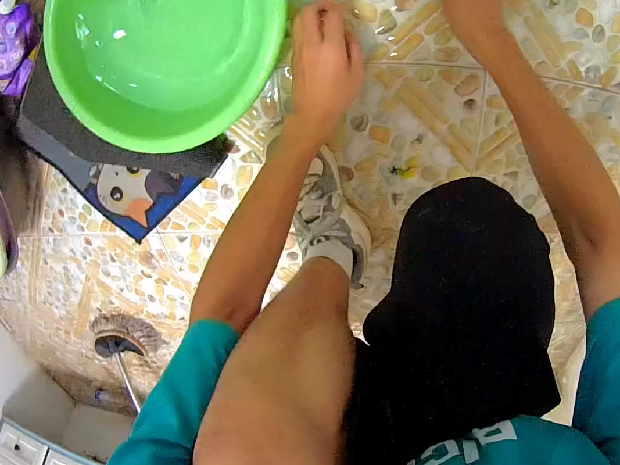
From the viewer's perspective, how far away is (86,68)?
39.9 centimetres

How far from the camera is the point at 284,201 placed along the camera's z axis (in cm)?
37.2

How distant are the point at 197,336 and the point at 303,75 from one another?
0.946ft

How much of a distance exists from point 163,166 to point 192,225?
0.137 metres

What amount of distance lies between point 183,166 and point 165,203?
100 millimetres

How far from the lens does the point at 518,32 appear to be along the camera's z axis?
1.222 ft

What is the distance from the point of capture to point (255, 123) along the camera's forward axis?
528 mm

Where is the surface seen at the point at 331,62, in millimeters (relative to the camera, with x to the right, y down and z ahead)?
(19, -181, 349)

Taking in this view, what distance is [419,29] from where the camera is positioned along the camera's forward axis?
0.404 meters

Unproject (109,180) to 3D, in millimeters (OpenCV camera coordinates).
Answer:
(-389, -101, 605)

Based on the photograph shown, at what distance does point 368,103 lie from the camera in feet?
1.588

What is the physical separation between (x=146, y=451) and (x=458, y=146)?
1.799 ft

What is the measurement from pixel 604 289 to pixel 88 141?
759 mm

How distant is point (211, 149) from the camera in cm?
56.6

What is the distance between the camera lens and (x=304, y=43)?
353 mm

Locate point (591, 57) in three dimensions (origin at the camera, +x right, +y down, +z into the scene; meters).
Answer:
(0.408, -0.271, 0.359)

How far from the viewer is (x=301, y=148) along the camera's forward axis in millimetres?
373
